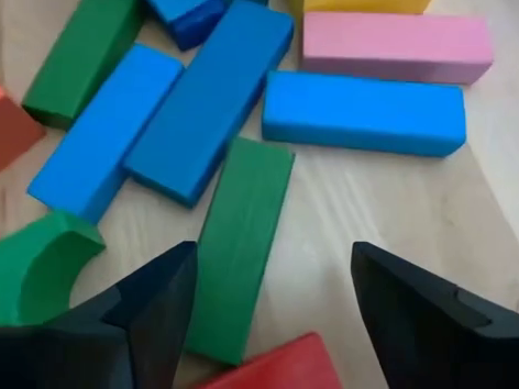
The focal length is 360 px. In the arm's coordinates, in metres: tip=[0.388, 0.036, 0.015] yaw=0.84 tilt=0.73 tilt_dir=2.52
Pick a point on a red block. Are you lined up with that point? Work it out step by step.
Red block: at (266, 368)
Where the gripper would land if lowered straight down: (277, 266)
Error right in the picture ≈ -0.005 m
Error up in the picture ≈ -0.034 m
Picture right, in the arm's axes = (cos(yaw), sin(yaw)) = (cos(0.84), sin(0.84)) = (0.667, 0.745)
Picture up, in the arm's axes = (-sin(yaw), cos(yaw)) = (-0.745, 0.667)
Move = error right × picture right + error up × picture up = -0.005 × (0.667, 0.745) + (-0.034) × (-0.745, 0.667) = (0.022, -0.026) m
Target = tip + move = (0.388, 0.036) + (0.022, -0.026) = (0.410, 0.010) m
Length of the move = √(0.022² + (-0.026)²) = 0.034 m
Lined up (within 0.02 m)? 0.034 ≥ 0.02, so no
